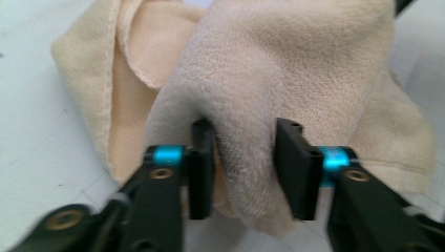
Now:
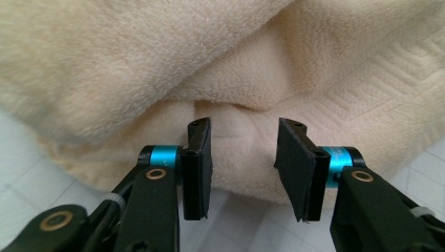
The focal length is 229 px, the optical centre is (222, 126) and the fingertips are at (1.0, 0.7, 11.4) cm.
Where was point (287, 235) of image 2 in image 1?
[275, 243]
